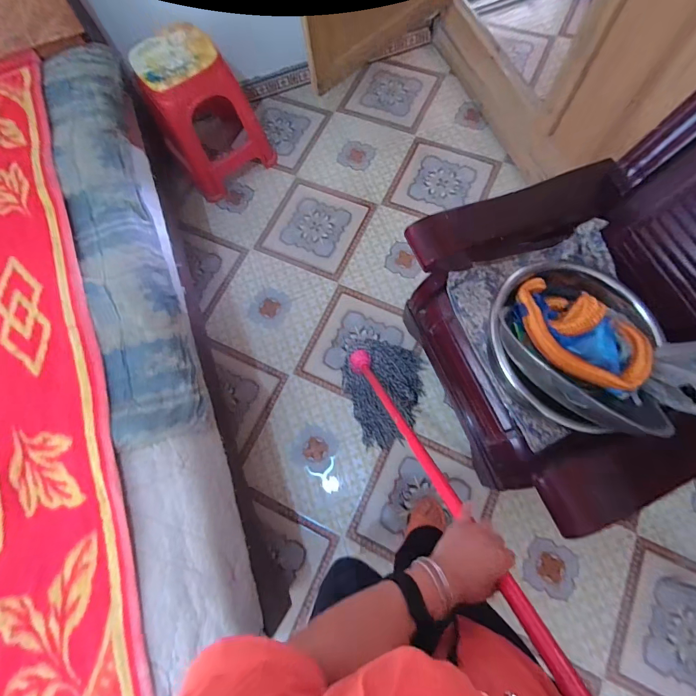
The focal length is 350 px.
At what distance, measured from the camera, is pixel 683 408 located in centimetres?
75.3

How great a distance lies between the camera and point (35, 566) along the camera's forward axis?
715 millimetres

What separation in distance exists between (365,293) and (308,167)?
69.4 centimetres

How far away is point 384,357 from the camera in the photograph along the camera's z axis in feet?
4.128

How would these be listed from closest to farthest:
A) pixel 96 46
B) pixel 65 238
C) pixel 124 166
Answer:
pixel 65 238, pixel 124 166, pixel 96 46

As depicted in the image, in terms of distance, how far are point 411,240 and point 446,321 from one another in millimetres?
283

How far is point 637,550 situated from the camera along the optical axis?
3.720ft

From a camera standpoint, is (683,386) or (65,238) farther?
(65,238)

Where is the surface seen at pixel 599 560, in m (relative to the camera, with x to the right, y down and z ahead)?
(0.808, 0.683, 1.137)

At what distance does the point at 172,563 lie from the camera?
2.337 feet

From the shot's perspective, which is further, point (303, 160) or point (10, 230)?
point (303, 160)

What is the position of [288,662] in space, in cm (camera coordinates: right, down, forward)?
(-4.6, 24.3, 27.4)

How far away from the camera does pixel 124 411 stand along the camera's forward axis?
0.797m

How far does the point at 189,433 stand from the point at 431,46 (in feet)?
6.766

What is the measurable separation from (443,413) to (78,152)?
56.10 inches

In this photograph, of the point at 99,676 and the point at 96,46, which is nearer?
the point at 99,676

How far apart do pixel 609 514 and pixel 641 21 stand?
4.112ft

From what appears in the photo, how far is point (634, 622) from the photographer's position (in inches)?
42.81

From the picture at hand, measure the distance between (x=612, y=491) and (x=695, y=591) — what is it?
72.3 centimetres

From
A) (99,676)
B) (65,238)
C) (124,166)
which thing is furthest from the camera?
(124,166)

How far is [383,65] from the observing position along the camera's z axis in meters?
1.738

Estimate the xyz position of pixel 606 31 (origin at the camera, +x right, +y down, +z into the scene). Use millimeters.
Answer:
(741, -907, 1014)

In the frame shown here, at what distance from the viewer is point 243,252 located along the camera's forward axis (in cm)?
149.5
